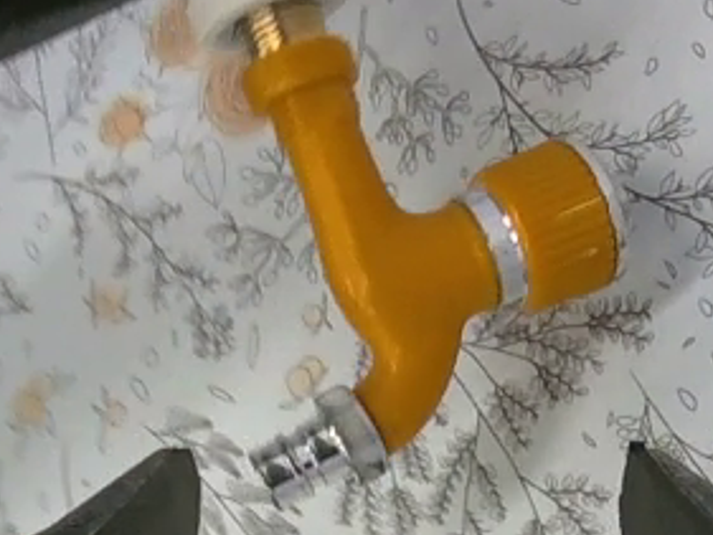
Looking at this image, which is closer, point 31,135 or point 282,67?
point 282,67

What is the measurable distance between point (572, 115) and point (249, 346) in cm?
12.1

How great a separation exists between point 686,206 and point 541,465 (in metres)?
0.08

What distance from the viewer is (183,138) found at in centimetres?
35.2

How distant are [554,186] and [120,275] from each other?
0.18 metres

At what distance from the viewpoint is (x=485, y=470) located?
0.26 m

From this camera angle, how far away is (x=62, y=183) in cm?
37.7

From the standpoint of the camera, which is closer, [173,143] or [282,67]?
[282,67]

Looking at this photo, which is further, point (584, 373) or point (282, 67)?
point (584, 373)

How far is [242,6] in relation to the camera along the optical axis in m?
0.22

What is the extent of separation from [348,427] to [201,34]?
9.4 cm

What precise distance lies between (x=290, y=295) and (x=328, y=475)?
9.4 cm

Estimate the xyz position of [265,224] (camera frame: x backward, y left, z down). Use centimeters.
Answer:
(-32.4, 2.9, -1.3)

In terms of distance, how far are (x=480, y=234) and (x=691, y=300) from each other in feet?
0.20

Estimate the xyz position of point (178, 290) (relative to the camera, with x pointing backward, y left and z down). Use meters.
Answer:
(-0.335, 0.058, 0.008)

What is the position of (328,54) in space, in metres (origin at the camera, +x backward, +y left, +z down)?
(-0.228, 0.006, -0.047)

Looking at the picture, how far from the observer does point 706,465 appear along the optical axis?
0.23 metres

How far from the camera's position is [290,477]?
0.23 metres

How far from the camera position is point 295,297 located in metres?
0.31

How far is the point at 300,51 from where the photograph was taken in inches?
8.86

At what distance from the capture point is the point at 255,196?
329 mm

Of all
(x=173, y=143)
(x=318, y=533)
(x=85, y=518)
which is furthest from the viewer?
(x=173, y=143)

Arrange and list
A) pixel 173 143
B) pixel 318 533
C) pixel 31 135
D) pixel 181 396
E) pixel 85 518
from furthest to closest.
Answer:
pixel 31 135 > pixel 173 143 > pixel 181 396 > pixel 318 533 > pixel 85 518
